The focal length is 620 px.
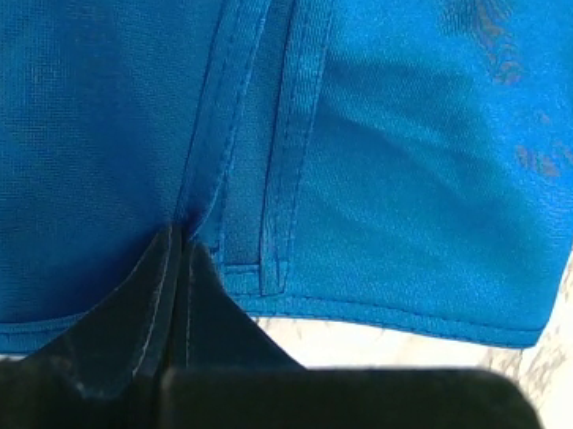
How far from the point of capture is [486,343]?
7.15 inches

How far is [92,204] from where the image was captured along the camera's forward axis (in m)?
0.134

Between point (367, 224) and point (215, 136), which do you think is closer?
point (215, 136)

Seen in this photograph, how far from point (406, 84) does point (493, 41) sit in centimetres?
2.4

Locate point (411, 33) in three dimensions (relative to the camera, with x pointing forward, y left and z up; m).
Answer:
(0.145, -0.029, 0.042)

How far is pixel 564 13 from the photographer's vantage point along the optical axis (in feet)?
0.514

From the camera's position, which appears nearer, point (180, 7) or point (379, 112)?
point (180, 7)

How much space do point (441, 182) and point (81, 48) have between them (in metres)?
0.095

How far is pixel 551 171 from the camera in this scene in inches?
6.64

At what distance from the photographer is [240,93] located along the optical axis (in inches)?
5.55

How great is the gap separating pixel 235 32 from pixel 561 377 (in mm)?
183

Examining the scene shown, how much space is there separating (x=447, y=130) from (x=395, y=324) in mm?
55

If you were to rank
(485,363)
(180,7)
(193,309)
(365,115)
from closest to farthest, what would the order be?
(193,309)
(180,7)
(365,115)
(485,363)

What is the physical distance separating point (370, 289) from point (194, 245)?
0.057 meters

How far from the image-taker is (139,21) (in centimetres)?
12.5

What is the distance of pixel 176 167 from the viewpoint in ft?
0.466

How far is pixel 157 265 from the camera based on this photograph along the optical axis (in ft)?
0.390

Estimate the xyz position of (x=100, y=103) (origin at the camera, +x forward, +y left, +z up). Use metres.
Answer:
(0.127, 0.039, 0.024)

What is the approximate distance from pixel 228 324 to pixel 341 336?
0.104 m

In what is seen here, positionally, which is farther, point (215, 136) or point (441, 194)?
point (441, 194)

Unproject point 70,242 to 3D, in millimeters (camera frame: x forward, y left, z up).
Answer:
(136, 49, -6)

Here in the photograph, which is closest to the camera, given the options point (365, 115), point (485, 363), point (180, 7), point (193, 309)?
point (193, 309)

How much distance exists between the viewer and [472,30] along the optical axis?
149 mm
